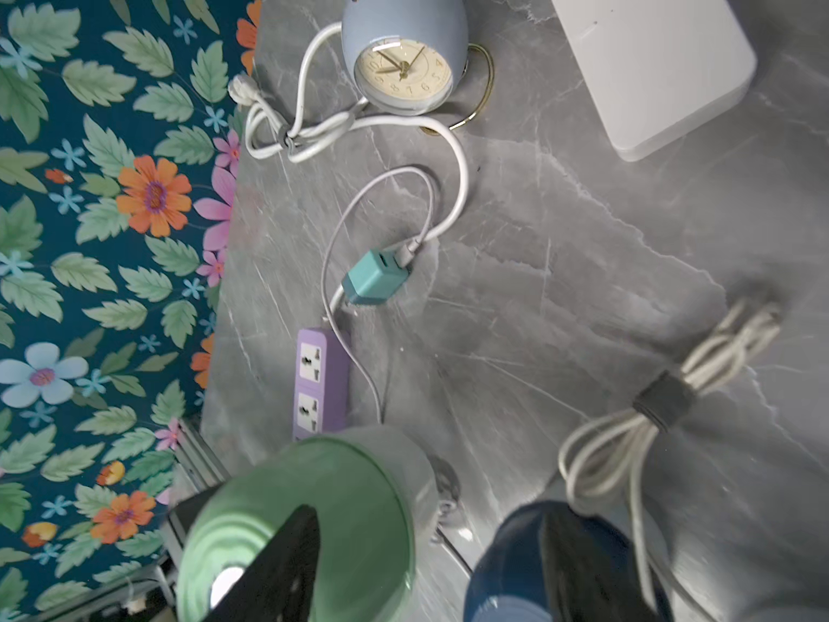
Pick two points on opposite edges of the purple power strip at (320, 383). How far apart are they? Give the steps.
Real size ≈ 5.8 cm
Endpoints: (295, 382), (348, 385)
Size in the image = √((348 - 295)² + (385 - 382)²) = 53 px
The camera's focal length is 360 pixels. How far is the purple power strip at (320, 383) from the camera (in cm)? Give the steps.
Distance from the camera = focal length · real size / size in the image = 360 · 5.8 / 53 = 39.4 cm
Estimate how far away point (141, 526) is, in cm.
68.1
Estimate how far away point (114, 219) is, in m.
0.51
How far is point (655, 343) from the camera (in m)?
0.22
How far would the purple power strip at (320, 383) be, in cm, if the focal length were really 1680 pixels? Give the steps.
Distance from the camera = focal length · real size / size in the image = 1680 · 5.8 / 53 = 183.8 cm
